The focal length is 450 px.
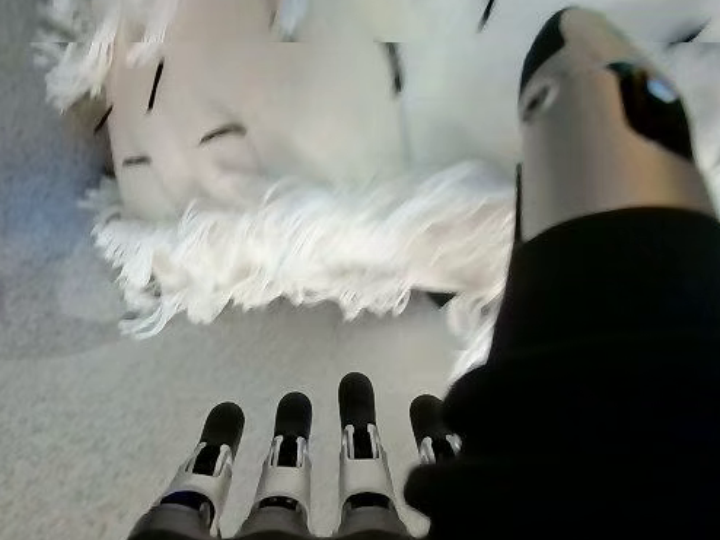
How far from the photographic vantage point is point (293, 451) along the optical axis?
0.130m

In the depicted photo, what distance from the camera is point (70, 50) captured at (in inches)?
12.27

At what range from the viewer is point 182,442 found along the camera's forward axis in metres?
0.354

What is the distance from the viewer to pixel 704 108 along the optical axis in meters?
0.128

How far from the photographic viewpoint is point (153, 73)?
0.698 ft

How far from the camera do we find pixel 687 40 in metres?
0.126

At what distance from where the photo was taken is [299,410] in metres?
0.148
